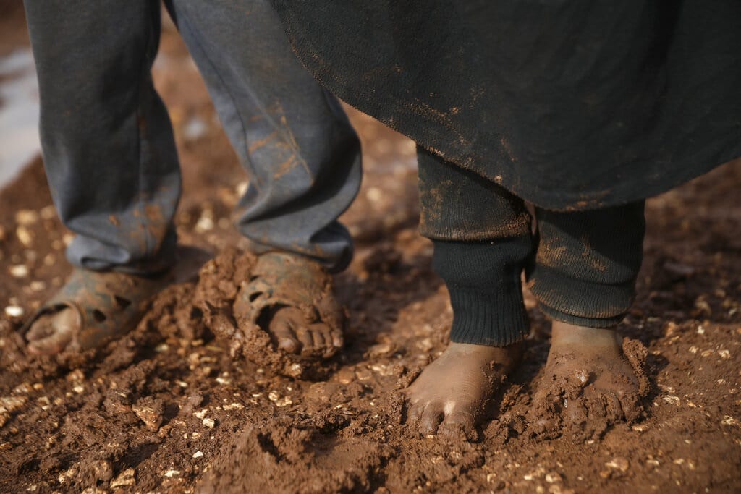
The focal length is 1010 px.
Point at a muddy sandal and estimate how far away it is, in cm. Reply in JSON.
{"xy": [99, 305], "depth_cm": 90.2}
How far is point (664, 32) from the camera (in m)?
0.640
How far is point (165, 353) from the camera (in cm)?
91.3
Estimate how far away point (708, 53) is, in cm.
64.4
